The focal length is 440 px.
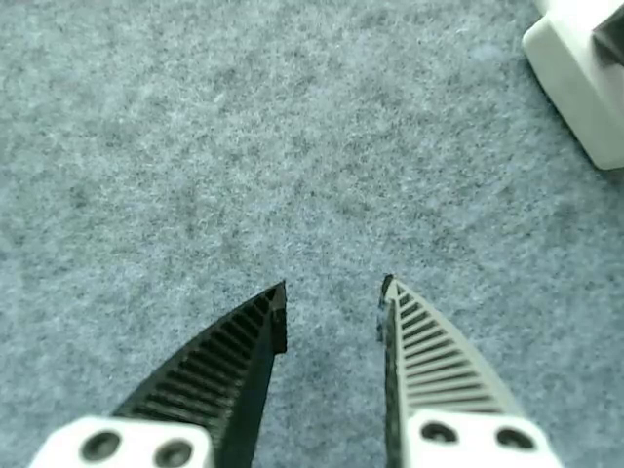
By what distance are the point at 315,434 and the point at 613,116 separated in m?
0.124

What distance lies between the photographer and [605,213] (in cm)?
13.4

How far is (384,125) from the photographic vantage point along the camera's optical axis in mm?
138

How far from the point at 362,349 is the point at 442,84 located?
0.086 meters

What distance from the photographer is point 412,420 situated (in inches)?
2.97

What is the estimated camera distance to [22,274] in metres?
0.139

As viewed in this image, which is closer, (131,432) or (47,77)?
(131,432)

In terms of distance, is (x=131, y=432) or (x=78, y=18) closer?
(x=131, y=432)

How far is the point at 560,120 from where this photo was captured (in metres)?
0.136

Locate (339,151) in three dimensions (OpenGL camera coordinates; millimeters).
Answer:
(9, 26, -138)

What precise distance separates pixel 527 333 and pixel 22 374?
154 millimetres

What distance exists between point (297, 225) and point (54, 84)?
0.092 meters

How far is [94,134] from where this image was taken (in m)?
0.141

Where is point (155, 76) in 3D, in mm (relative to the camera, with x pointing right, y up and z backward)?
(-50, 50, -142)

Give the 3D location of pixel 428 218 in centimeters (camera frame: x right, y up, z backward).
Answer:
(3.6, 0.5, -13.6)

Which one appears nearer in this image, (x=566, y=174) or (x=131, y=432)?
(x=131, y=432)

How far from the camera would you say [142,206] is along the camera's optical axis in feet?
0.456

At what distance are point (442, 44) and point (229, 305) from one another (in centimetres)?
10.5

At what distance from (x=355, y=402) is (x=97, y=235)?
0.095 meters

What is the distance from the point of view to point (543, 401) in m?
0.131

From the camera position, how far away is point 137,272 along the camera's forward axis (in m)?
0.137
